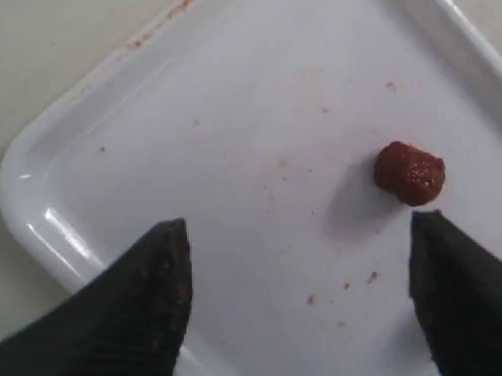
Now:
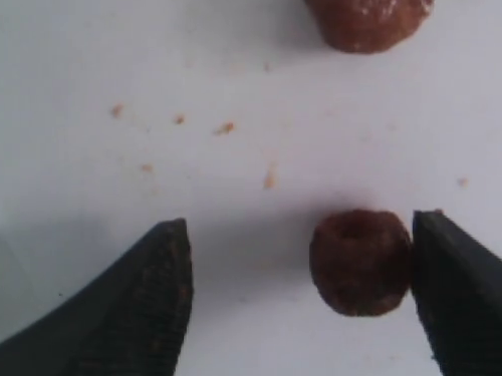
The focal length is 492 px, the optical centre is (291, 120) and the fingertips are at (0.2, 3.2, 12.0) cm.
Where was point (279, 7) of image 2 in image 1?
[369, 197]
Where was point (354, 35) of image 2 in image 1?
[409, 192]
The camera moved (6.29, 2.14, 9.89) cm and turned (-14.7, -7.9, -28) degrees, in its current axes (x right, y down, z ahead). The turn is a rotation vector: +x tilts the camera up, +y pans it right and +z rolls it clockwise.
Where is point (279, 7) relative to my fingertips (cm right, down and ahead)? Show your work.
Match in image 1: (369, 197)
Lens distortion: small
Corrected for the turn = (369, 197) rotated by (14.7, 7.9, 28) degrees = (420, 120)
Parallax in x = 420 - 279 = 141 px
Pixels from centre = 420 - 291 = 129 px
Depth = (focal length * move right - pixels from centre * move ahead) / parallax = (492 * 6.29 - 129 * 9.89) / 141 = (3094.68 - 1275.81) / 141 = 1818.87 / 141 = 12.9 cm
Right of the camera = (x - centre x) * depth / focal length = (279 - 291) * 12.9 / 492 = -0.3 cm
Down from the camera = (y - centre y) * depth / focal length = (7 - 120) * 12.9 / 492 = -3.0 cm
Offset = (right, down, depth) - fingertips = (-0.3, -3.0, 12.9) - (0.2, 3.2, 12.0) = (-0.5, -6.2, 0.9) cm
Is that point where the fingertips would close? no
